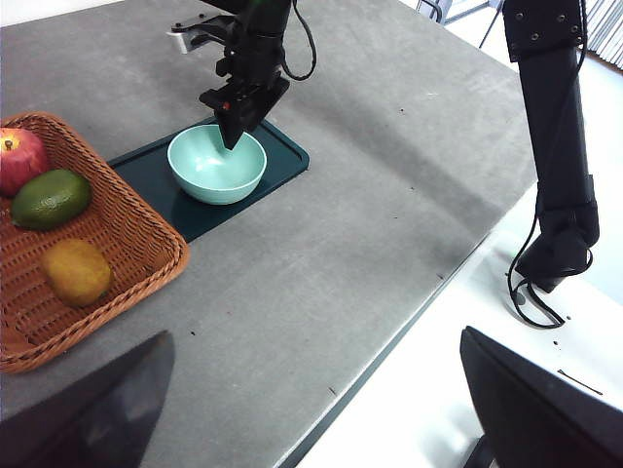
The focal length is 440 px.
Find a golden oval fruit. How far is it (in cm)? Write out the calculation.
Position in the image: (77, 272)
Edges: (56, 244), (98, 300)
Apparent span = √((98 - 56)² + (300 - 244)²) = 70 px
Real span ≈ 6.9 cm
Distance = focal length · real span / apparent span = 440 · 6.9 / 70 = 43.4 cm
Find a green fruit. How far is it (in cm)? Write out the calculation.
Position in the image: (52, 200)
Edges: (38, 177), (62, 225)
Apparent span = √((62 - 38)² + (225 - 177)²) = 54 px
Real span ≈ 5.6 cm
Distance = focal length · real span / apparent span = 440 · 5.6 / 54 = 45.6 cm
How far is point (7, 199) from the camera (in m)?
0.512
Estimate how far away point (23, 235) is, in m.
0.490
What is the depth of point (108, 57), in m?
0.732
